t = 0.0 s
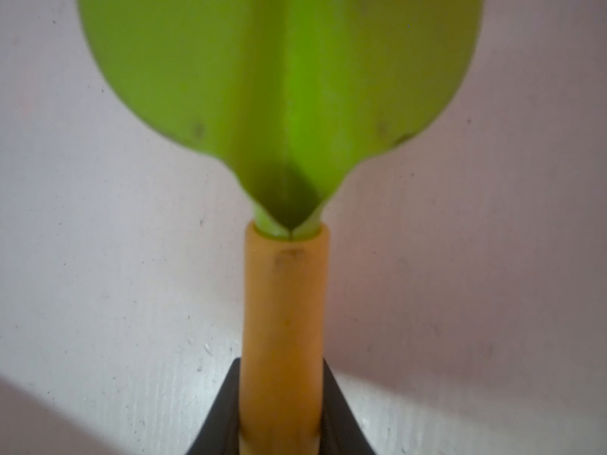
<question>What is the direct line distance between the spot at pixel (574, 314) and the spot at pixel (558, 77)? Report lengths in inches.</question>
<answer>2.7 inches</answer>
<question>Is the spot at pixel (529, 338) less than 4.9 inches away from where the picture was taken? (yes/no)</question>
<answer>yes</answer>
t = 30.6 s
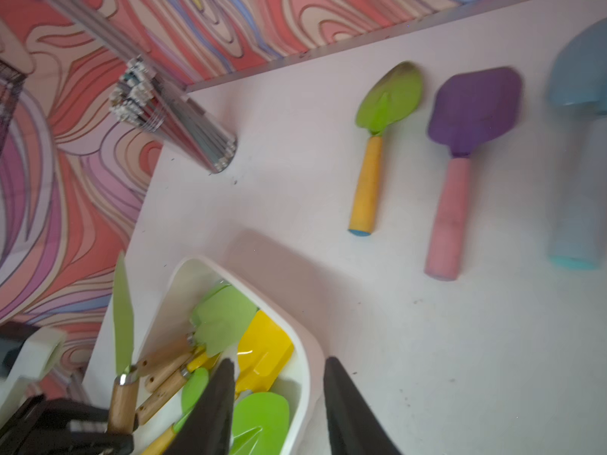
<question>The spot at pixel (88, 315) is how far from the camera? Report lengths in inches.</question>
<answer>22.8 inches</answer>
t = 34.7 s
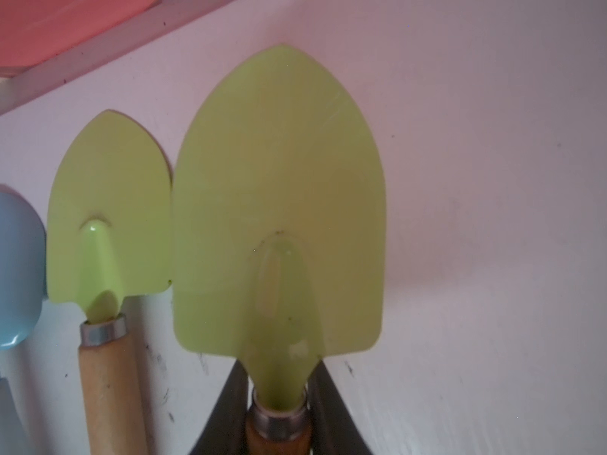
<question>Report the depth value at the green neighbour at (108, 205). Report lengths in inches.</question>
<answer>4.6 inches</answer>
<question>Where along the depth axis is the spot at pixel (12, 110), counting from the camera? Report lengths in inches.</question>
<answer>5.2 inches</answer>
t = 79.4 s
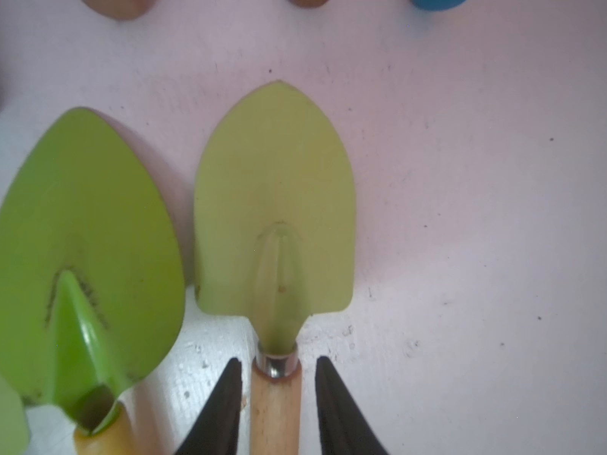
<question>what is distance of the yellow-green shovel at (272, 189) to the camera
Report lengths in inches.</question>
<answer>4.4 inches</answer>
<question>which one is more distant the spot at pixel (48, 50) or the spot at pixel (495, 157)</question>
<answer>the spot at pixel (495, 157)</answer>
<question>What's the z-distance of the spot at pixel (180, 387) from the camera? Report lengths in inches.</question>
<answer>4.6 inches</answer>
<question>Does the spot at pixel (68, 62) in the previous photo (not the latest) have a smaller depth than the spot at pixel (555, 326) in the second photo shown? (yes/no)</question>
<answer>yes</answer>
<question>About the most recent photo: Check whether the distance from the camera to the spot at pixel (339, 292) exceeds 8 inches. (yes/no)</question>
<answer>no</answer>
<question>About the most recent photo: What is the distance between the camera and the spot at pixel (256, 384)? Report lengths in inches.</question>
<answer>4.2 inches</answer>
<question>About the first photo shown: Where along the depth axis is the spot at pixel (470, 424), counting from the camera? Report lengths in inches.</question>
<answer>3.8 inches</answer>
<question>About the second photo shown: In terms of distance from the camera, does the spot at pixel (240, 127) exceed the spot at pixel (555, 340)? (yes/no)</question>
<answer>yes</answer>
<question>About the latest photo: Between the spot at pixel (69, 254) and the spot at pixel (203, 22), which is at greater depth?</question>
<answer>the spot at pixel (203, 22)</answer>
